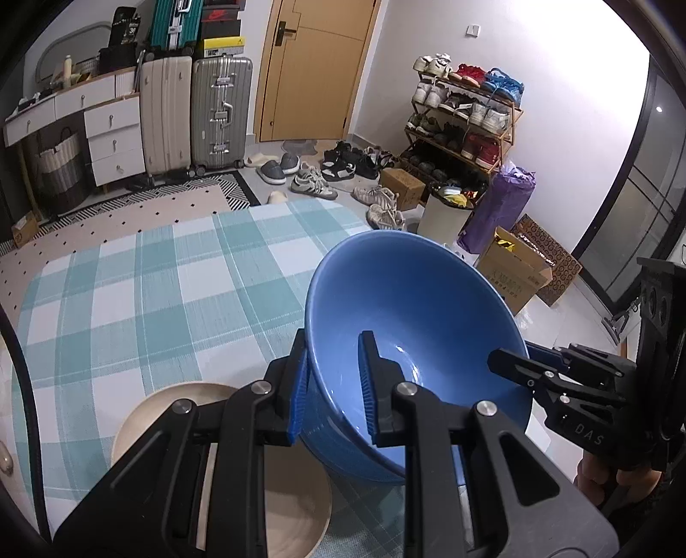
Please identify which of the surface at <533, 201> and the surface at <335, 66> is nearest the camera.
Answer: the surface at <533, 201>
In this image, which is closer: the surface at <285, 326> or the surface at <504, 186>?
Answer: the surface at <285, 326>
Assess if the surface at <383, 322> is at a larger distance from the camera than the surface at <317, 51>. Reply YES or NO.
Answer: NO
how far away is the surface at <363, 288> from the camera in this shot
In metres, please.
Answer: 0.19 m
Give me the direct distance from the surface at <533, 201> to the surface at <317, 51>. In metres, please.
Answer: 2.49 m
